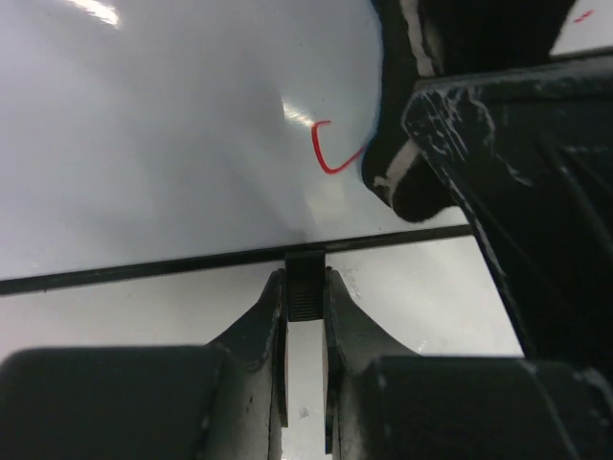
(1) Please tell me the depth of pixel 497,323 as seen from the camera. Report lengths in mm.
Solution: 184
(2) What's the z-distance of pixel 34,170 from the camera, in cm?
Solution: 13.1
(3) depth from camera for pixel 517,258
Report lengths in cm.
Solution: 7.7
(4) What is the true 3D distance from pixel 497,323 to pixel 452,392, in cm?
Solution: 17.5
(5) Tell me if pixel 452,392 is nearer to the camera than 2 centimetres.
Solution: No
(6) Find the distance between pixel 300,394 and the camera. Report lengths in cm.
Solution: 15.6
